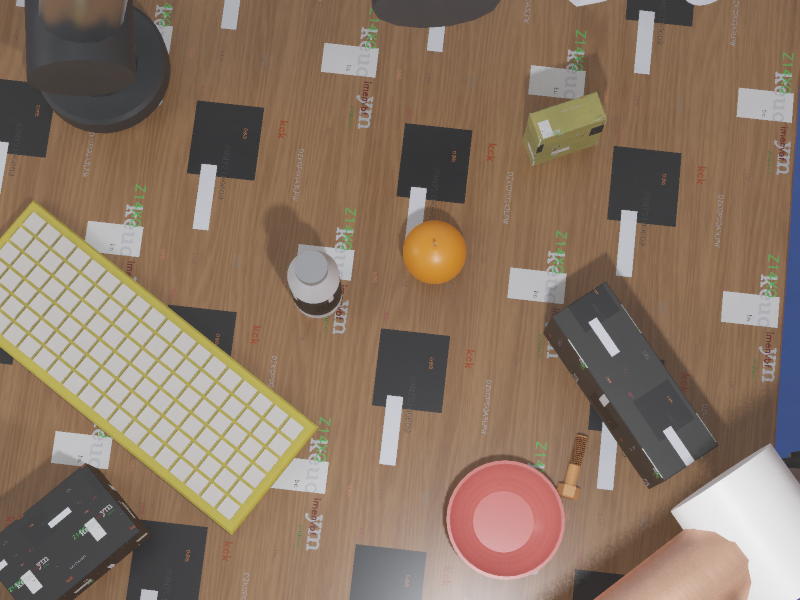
So is the bowl @ (505, 520) further from the camera than 0.7 metres, would you say? Yes or no? -> yes
Estimate the true distance between the keyboard @ (142, 371) and the bolt @ (573, 471). Give it in m. -> 0.42 metres
Depth estimate for the bolt @ (573, 471), please. Give it in m. -> 1.53 metres
Under 3 metres from the camera, pixel (754, 535)? Yes or no? -> yes
More than 4 metres between the camera and the keyboard @ (142, 371)? Yes or no? -> no
